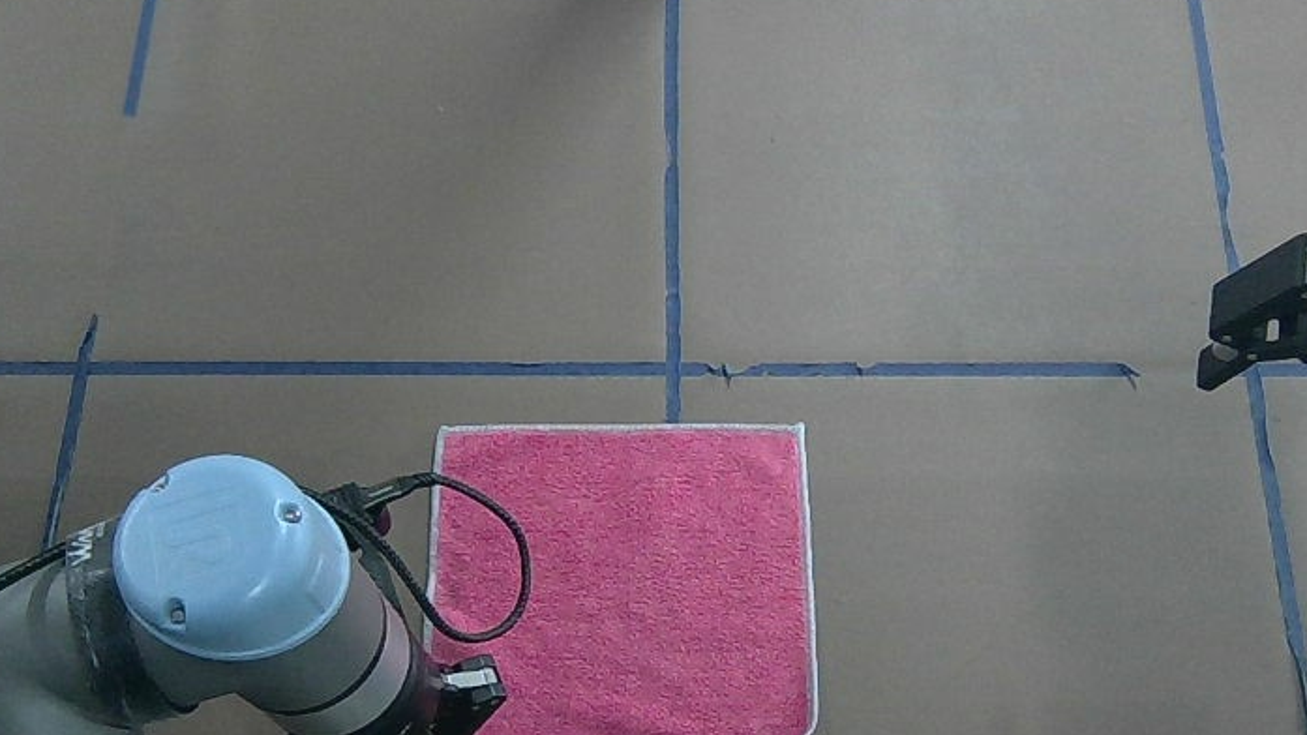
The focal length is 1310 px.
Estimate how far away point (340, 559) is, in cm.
52.3
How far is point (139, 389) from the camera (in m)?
0.889
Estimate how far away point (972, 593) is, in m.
0.842
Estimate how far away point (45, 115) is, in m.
0.971
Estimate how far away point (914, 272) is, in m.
0.930
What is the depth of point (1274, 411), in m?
0.891
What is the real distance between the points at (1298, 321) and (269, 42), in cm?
76.5
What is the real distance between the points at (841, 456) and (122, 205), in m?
0.541
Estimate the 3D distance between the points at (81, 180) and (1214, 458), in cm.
81.8
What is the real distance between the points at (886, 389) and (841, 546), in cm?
11.9
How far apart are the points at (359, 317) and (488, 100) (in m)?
0.201
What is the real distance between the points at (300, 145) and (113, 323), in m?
0.187
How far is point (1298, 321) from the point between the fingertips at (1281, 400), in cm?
7.6
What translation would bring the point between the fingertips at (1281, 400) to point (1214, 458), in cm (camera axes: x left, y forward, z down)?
-5.2, 22.0, 1.8
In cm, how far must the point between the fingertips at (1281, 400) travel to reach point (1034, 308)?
27.6
